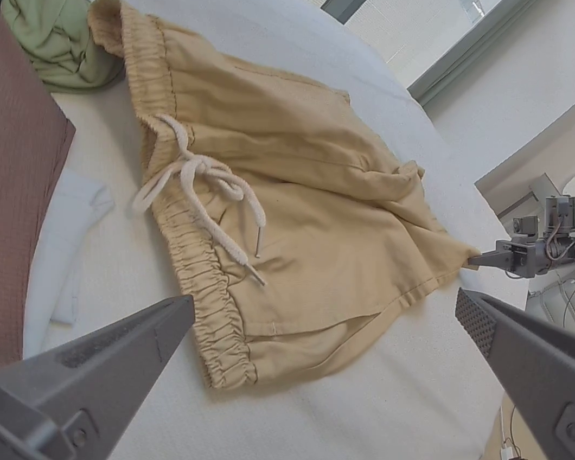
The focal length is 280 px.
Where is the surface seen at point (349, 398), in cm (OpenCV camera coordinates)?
(4.3, 13.0, 20.3)

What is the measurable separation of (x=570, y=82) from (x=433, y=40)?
3.311ft

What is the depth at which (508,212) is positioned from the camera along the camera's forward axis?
191.9 centimetres

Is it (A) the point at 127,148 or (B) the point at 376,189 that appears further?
(B) the point at 376,189

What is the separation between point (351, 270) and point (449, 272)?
0.202 meters

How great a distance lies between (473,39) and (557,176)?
1407 millimetres

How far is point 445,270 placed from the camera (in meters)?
0.372

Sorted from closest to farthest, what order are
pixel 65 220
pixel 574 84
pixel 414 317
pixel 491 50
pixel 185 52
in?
1. pixel 65 220
2. pixel 185 52
3. pixel 414 317
4. pixel 574 84
5. pixel 491 50

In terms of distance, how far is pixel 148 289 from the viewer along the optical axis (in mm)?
162

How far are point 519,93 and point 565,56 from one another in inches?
17.04

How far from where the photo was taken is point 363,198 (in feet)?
1.041

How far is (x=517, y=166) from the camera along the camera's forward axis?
184.2 centimetres

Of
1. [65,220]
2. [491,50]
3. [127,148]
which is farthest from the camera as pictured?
[491,50]

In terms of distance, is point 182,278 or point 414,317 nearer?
point 182,278

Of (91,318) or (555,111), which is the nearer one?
(91,318)

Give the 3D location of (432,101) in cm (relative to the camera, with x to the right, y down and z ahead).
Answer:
(111.4, -94.9, 181.8)

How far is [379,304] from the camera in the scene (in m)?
0.270

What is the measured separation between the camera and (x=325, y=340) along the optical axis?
8.10 inches

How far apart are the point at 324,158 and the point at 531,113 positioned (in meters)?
2.037

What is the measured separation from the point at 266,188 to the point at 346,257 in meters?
0.105

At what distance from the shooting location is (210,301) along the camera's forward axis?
16.9 cm

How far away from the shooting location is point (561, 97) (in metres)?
1.165

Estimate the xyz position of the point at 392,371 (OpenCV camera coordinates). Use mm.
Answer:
(91, 134, 243)
